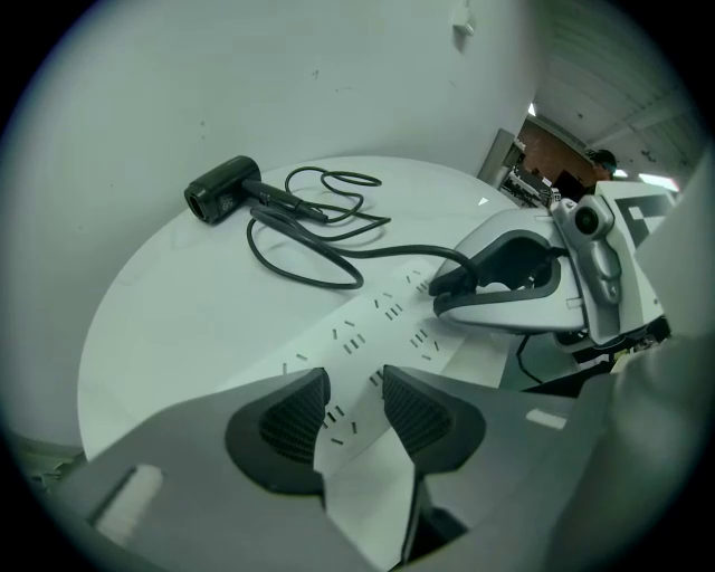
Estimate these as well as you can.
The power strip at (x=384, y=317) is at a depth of 6 in.
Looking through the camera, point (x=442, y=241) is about 9 in away.
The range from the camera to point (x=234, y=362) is 5 in.
